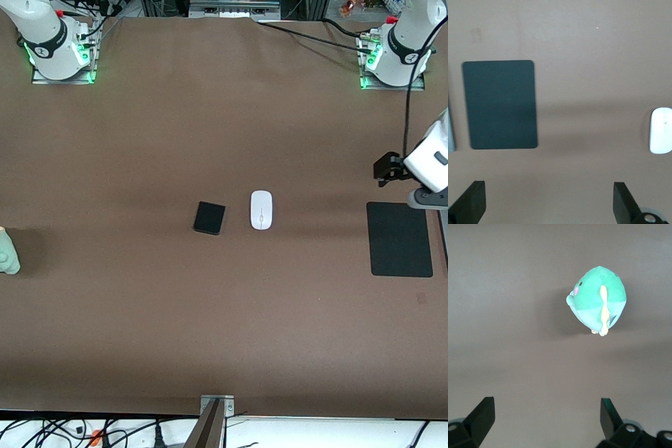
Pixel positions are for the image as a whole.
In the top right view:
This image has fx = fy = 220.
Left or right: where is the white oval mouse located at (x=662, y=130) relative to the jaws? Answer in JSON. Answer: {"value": "right"}
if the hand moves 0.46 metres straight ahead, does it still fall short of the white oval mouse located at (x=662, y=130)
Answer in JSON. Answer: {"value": false}
